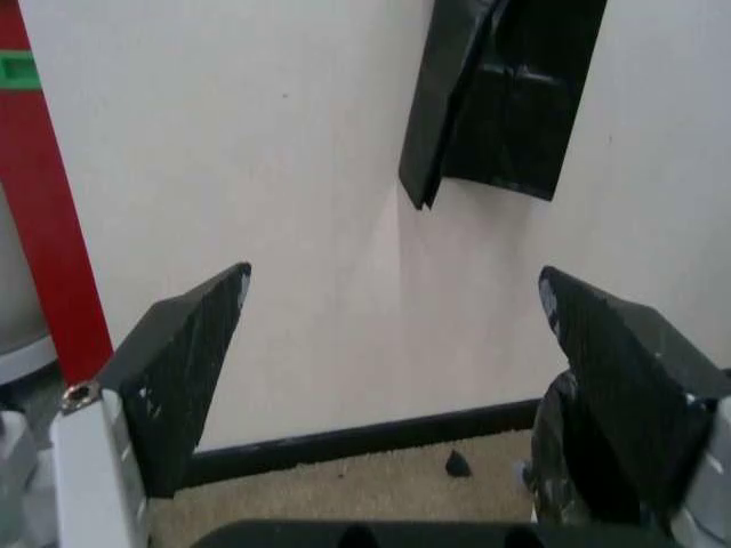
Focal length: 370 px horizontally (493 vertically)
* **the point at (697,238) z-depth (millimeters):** 650
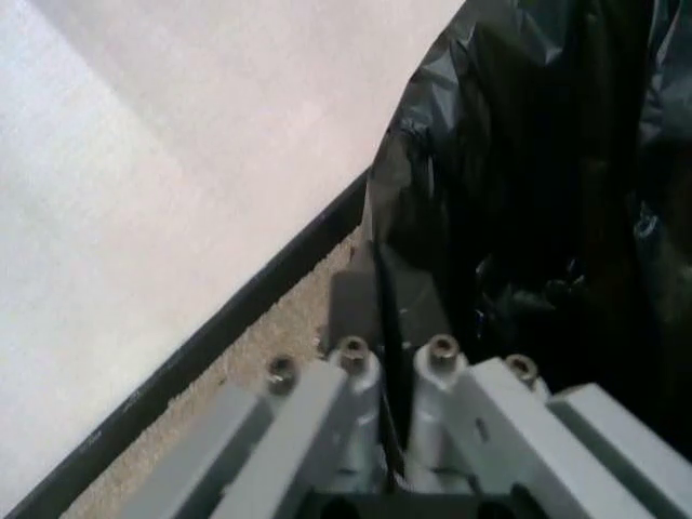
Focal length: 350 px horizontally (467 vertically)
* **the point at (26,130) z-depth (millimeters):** 259
